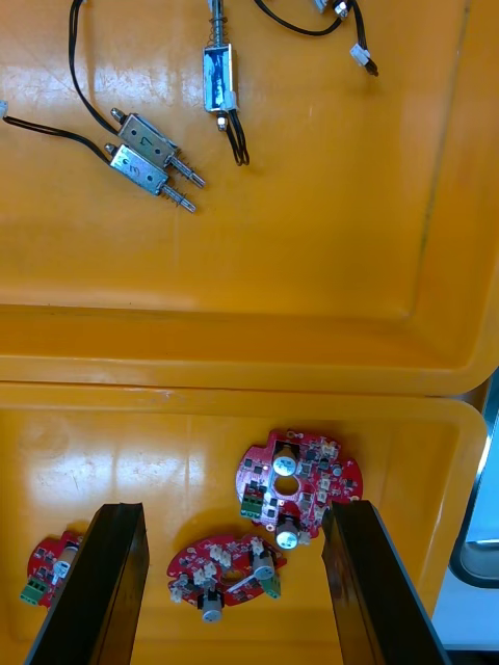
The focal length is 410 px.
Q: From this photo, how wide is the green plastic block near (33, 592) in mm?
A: 15 millimetres
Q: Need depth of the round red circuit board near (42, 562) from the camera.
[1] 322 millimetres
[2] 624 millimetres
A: 1
